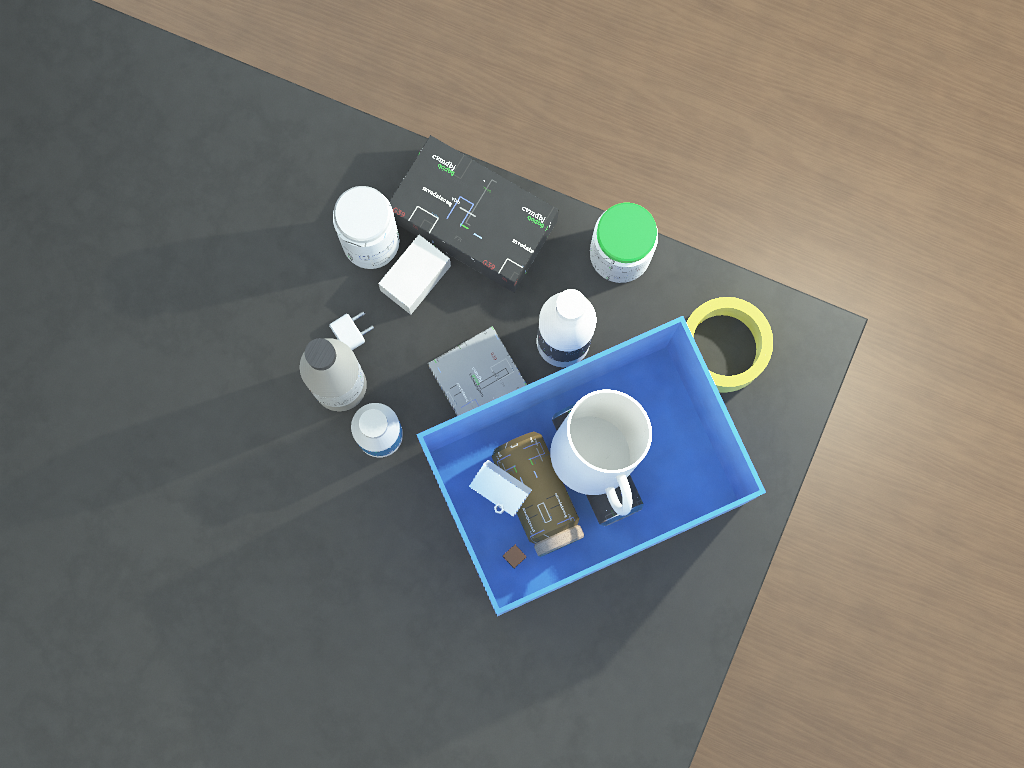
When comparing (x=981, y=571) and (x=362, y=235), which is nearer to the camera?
(x=362, y=235)

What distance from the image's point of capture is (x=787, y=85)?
2.895m

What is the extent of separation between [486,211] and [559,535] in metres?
0.364

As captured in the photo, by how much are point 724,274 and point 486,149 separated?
2.921 feet

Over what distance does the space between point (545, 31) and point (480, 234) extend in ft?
3.218

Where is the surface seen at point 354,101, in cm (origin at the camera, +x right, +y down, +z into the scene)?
(-24.8, -44.5, 288.6)

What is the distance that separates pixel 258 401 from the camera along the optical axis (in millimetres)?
2044

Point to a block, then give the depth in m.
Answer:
(500, 487), 1.950 m

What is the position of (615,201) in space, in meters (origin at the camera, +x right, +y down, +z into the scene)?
(0.162, -0.285, 2.867)

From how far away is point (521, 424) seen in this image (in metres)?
2.040

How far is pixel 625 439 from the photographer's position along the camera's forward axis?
1.984 m

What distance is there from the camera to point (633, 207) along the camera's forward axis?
77.21 inches

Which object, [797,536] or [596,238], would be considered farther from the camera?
[797,536]

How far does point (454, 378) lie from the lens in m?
2.022

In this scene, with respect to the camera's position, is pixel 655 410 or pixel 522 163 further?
pixel 522 163

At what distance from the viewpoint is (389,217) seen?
1930 millimetres

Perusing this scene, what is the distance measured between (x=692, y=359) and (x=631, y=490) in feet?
0.549

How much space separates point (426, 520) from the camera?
2.028 meters
